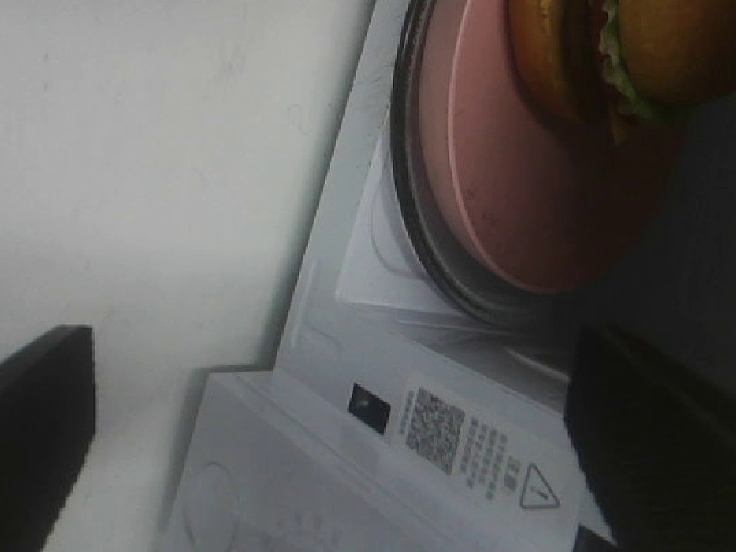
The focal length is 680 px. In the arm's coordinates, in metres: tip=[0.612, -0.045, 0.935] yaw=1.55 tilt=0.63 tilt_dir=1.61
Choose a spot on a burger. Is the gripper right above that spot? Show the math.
Burger: at (663, 4)
Spot straight below the gripper: (34, 149)
Gap right in the picture: about 0.212 m
Gap up in the picture: about 0.053 m
Picture right, in the arm's axes = (cos(yaw), sin(yaw)) = (cos(1.55), sin(1.55)) = (0.021, 1.000)
Picture up, in the arm's axes = (-sin(yaw), cos(yaw)) = (-1.000, 0.021)
Move = gap right * picture right + gap up * picture up = 0.212 * (0.021, 1.000) + 0.053 * (-1.000, 0.021) = (-0.049, 0.213) m
Target = tip + move = (0.612, -0.045) + (-0.049, 0.213) = (0.563, 0.168) m
Length of the move = sqrt((-0.049)^2 + 0.213^2) = 0.219 m
Lined up (within 0.02 m)? 0.219 >= 0.02, so no
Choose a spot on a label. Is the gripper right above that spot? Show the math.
Label: at (471, 435)
Spot straight below the gripper: (34, 149)
Gap right in the picture: about 0.071 m
Gap up in the picture: about -0.063 m
Picture right, in the arm's axes = (cos(yaw), sin(yaw)) = (cos(1.55), sin(1.55)) = (0.021, 1.000)
Picture up, in the arm's axes = (-sin(yaw), cos(yaw)) = (-1.000, 0.021)
Move = gap right * picture right + gap up * picture up = 0.071 * (0.021, 1.000) + (-0.063) * (-1.000, 0.021) = (0.064, 0.070) m
Target = tip + move = (0.612, -0.045) + (0.064, 0.070) = (0.676, 0.025) m
Length of the move = sqrt(0.064^2 + 0.070^2) = 0.095 m
Lined up (within 0.02 m)? 0.095 >= 0.02, so no
